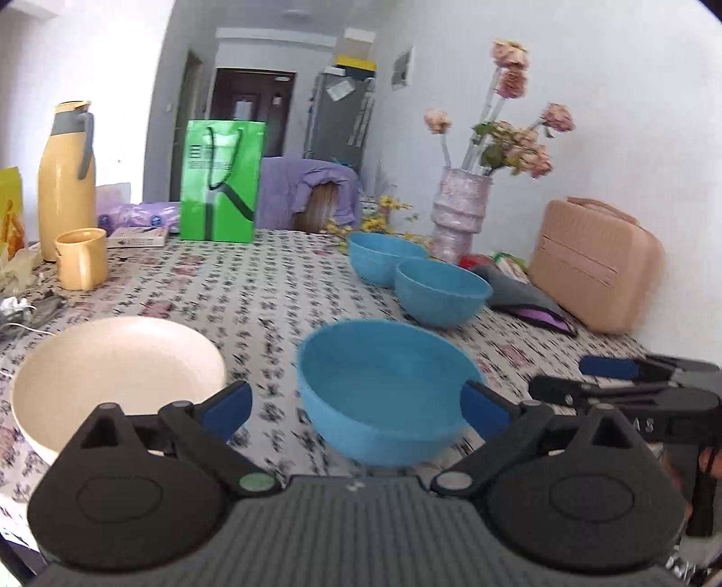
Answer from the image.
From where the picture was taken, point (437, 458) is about 9.9 inches away.
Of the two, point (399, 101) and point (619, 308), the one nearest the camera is point (619, 308).
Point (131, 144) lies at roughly 82.4 inches from the camera.
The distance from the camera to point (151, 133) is 87.3 inches.
